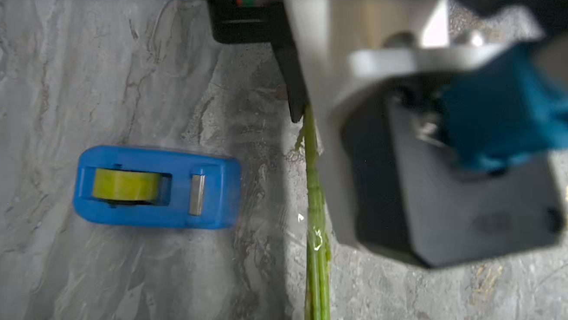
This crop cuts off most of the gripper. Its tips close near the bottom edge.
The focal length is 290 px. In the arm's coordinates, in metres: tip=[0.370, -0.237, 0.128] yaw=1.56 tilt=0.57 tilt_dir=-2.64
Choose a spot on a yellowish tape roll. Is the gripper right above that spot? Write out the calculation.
Yellowish tape roll: pixel (126, 186)
Where the gripper would land: (342, 222)
Offset right in the picture ≈ -0.130 m
Offset up in the picture ≈ 0.027 m
Picture right, in the arm's axes = (cos(yaw), sin(yaw)) = (cos(1.56), sin(1.56)) = (0.011, 1.000)
Picture up, in the arm's axes = (-sin(yaw), cos(yaw)) = (-1.000, 0.011)
Move = offset right × picture right + offset up × picture up = -0.130 × (0.011, 1.000) + 0.027 × (-1.000, 0.011) = (-0.028, -0.130) m
New position = tip + move = (0.370, -0.237) + (-0.028, -0.130) = (0.342, -0.367) m
Length of the move = √((-0.028)² + (-0.130)²) = 0.133 m
Lined up (within 0.02 m)? 0.133 ≥ 0.02, so no
